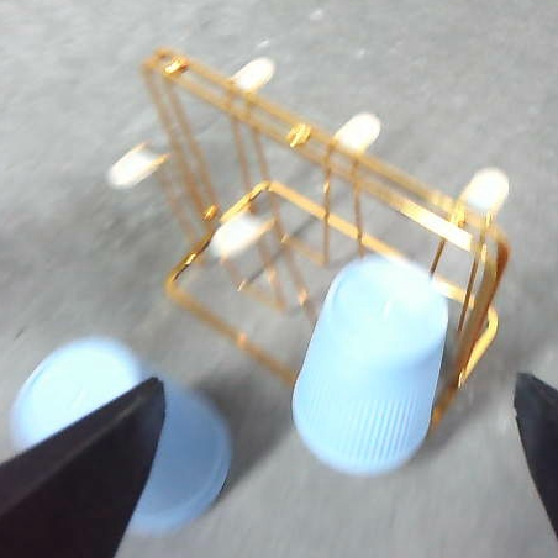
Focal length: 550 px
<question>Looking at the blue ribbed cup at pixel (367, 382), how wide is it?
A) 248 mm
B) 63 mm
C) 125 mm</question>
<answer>B</answer>
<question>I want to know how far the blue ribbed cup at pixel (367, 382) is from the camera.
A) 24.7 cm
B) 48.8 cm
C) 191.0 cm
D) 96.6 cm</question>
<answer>A</answer>
